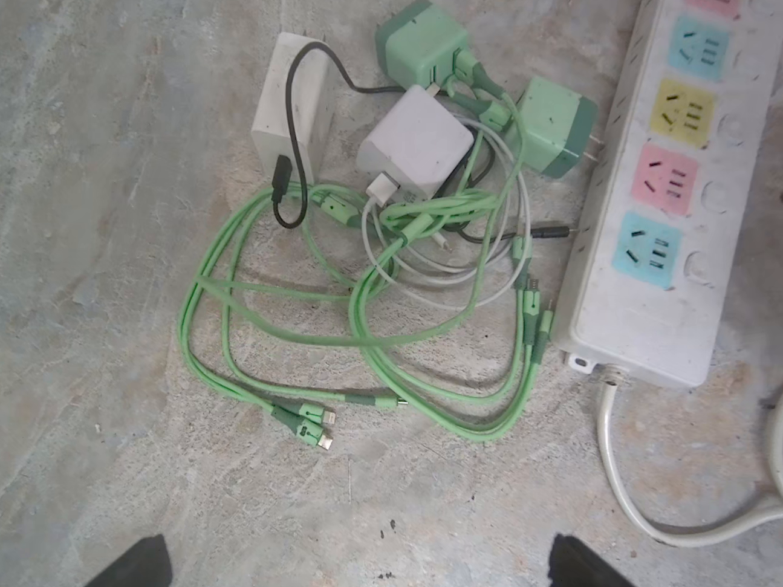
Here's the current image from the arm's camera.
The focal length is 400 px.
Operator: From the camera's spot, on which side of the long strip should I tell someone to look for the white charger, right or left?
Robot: left
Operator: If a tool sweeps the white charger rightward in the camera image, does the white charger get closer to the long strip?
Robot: yes
